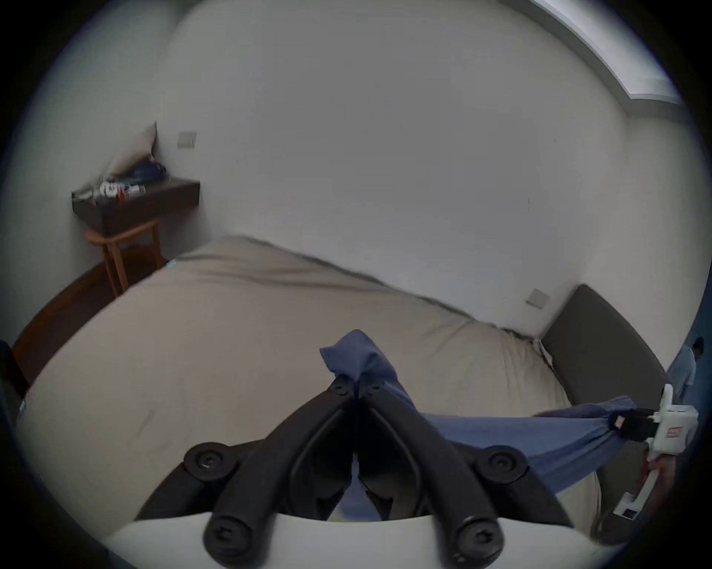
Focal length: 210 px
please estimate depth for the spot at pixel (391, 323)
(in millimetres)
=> Its depth is about 768 millimetres.
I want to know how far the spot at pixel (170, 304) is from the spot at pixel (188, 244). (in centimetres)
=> 86.3 centimetres or so.
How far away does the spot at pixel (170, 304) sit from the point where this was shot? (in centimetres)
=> Roughly 47.8 centimetres from the viewpoint.
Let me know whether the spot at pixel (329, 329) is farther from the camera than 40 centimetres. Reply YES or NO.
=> YES
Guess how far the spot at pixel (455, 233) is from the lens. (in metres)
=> Estimated at 0.842 metres.
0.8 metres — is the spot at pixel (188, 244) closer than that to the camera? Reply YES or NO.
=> NO
